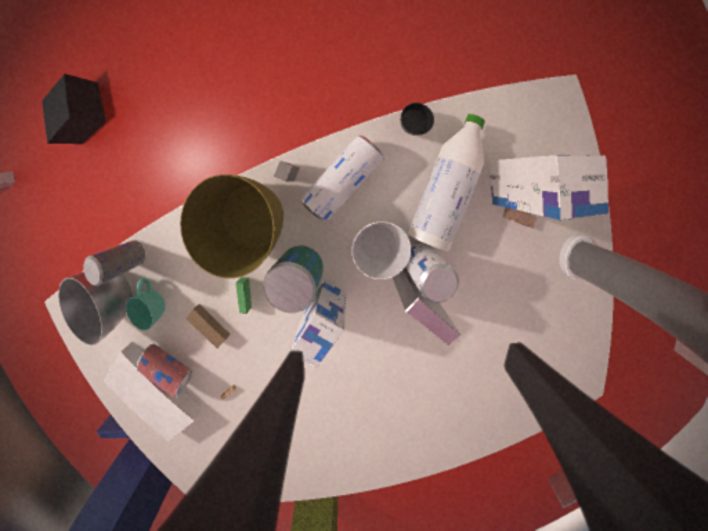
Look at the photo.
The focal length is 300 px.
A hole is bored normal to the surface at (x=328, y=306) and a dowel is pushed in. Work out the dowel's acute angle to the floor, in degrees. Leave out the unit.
0

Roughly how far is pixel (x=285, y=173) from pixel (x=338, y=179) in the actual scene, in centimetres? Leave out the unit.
7

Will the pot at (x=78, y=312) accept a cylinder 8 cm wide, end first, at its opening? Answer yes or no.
Yes

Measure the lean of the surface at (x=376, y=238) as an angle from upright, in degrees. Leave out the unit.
90

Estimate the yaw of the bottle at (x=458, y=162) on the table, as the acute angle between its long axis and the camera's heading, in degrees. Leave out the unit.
21

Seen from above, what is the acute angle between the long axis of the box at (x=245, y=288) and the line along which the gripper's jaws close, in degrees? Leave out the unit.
89

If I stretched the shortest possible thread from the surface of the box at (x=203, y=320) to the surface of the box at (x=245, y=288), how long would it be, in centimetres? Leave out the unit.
7

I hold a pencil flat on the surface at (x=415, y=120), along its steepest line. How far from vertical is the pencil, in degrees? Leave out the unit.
89

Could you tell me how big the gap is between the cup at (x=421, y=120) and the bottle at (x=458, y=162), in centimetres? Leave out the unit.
3

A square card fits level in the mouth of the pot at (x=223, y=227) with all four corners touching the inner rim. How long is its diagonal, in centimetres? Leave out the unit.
14

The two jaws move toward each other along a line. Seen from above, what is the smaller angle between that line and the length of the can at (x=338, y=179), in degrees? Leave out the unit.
47

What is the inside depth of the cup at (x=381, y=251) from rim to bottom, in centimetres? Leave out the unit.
6

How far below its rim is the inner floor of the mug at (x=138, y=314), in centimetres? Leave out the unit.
6

